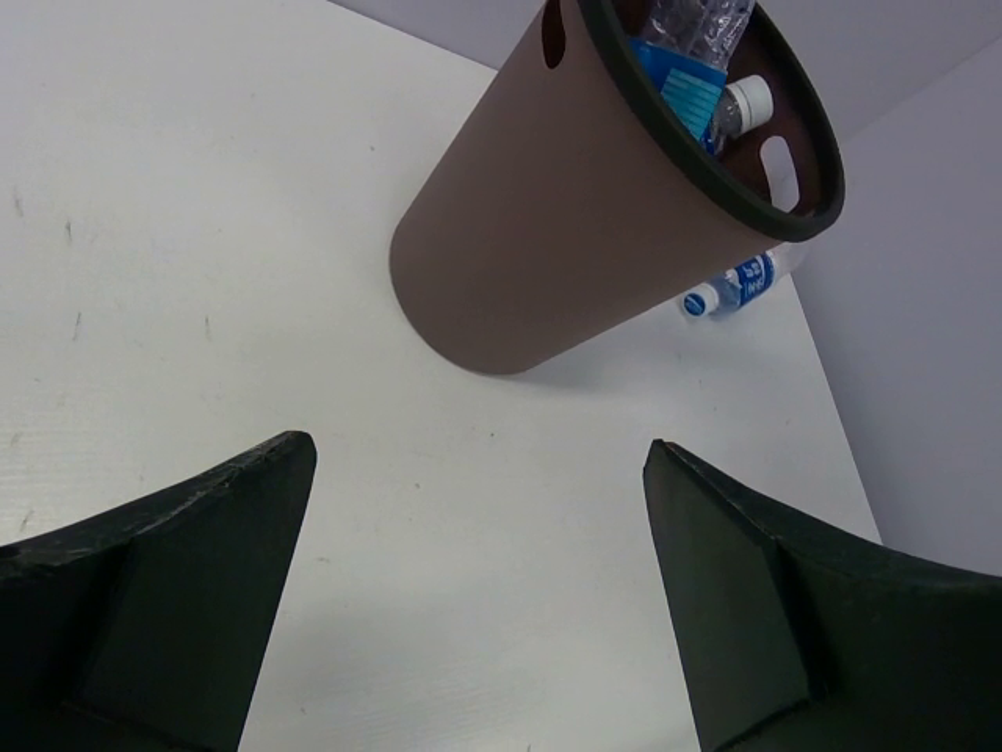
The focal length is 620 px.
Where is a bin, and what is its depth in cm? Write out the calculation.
Location: (572, 210)
Endpoints: (529, 28), (657, 304)
Span in pixels = √((657 − 529)² + (304 − 28)²) = 304 px
Real span ≈ 16.0 cm
Depth = focal length × real span / span in pixels = 620 × 16.0 / 304 = 32.6 cm
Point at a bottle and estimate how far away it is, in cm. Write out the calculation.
Location: (686, 43)
Endpoints: (639, 37), (726, 70)
Span in pixels = √((726 − 639)² + (70 − 37)²) = 93 px
Real span ≈ 4.6 cm
Depth = focal length × real span / span in pixels = 620 × 4.6 / 93 = 30.7 cm
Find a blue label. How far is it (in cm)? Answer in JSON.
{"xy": [756, 274], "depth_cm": 64.5}
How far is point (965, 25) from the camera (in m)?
0.664
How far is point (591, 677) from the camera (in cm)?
42.4
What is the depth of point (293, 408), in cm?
37.3
